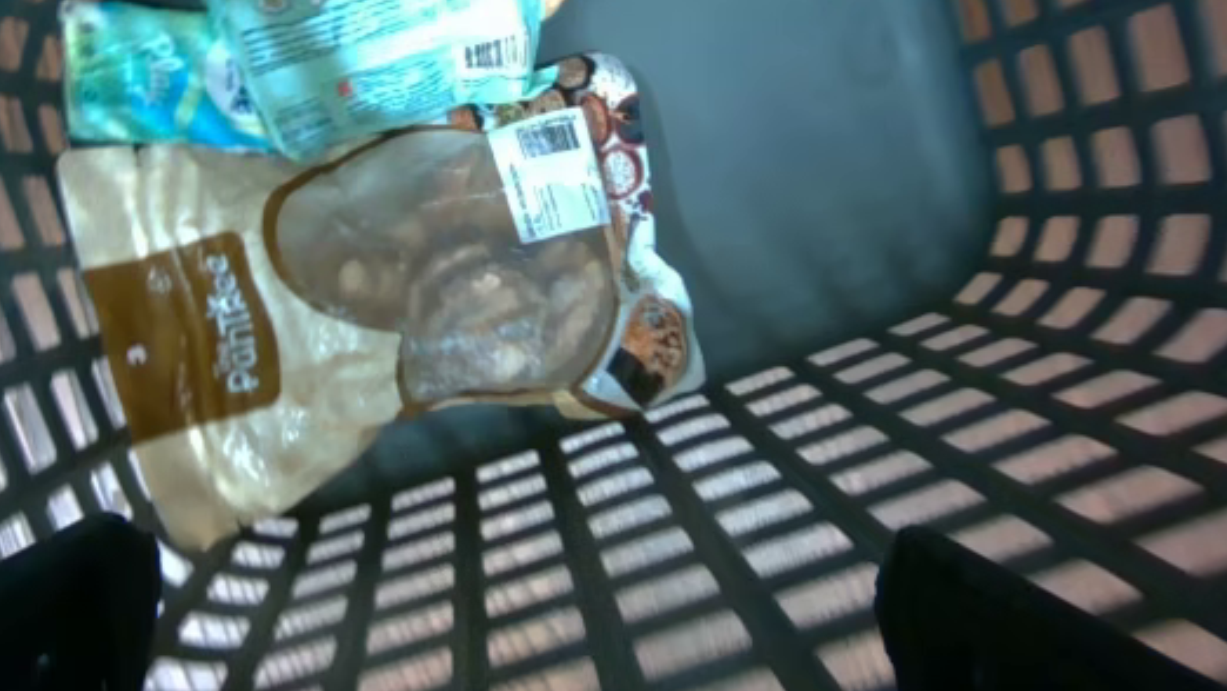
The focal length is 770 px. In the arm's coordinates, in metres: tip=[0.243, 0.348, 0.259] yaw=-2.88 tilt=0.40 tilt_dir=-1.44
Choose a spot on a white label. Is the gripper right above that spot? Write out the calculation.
White label: at (541, 146)
Spot straight below the gripper: (480, 348)
Offset right in the picture ≈ 0.023 m
Offset up in the picture ≈ 0.078 m
Picture right, in the arm's axes = (cos(yaw), sin(yaw)) = (cos(-2.88), sin(-2.88)) = (-0.966, -0.259)
Picture up, in the arm's axes = (-sin(yaw), cos(yaw)) = (0.259, -0.966)
Move = offset right · picture right + offset up · picture up = 0.023 · (-0.966, -0.259) + 0.078 · (0.259, -0.966) = (-0.002, -0.081) m
Goal = tip + move = (0.243, 0.348) + (-0.002, -0.081) = (0.241, 0.267) m
Distance to move = √((-0.002)² + (-0.081)²) = 0.081 m
Lined up (within 0.02 m)? 0.081 ≥ 0.02, so no
